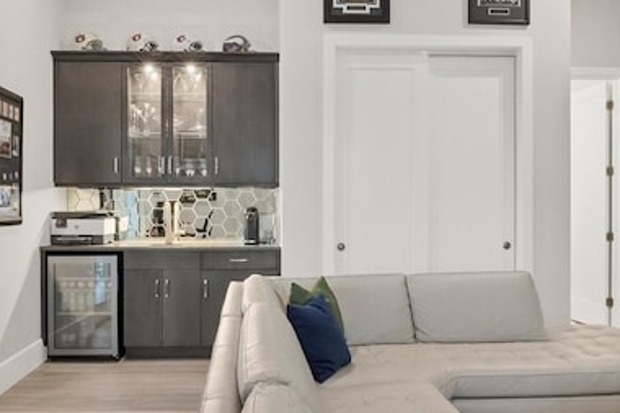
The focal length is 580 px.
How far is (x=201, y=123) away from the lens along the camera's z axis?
15.7 ft

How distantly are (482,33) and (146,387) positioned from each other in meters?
3.58

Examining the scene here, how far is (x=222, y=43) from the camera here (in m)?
5.06

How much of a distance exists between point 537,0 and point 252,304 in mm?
3480

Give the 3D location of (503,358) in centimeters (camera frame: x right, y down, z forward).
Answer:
(99, 78, 314)

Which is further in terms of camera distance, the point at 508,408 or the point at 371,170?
the point at 371,170

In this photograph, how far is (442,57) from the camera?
14.9 feet

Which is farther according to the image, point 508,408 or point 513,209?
point 513,209

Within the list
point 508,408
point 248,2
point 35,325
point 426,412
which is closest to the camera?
point 426,412

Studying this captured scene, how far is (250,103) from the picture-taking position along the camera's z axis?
4797 mm

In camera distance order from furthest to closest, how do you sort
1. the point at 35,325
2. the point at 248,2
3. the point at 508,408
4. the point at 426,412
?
1. the point at 248,2
2. the point at 35,325
3. the point at 508,408
4. the point at 426,412

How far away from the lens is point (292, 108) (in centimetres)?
430

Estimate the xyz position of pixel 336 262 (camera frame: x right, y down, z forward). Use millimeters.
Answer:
(193, 414, 4407)

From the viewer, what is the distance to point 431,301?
3550 mm

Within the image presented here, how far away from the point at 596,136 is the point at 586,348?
325cm

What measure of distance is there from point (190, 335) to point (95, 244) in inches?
41.5

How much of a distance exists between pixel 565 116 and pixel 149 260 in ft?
11.2

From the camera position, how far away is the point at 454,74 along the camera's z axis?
4566mm

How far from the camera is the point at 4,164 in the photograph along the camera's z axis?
3.62 metres

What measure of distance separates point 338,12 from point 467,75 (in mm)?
1136

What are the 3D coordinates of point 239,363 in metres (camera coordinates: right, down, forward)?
(-0.23, 0.49, 1.83)

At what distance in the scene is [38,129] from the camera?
14.1 feet

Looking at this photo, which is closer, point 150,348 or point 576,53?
point 150,348
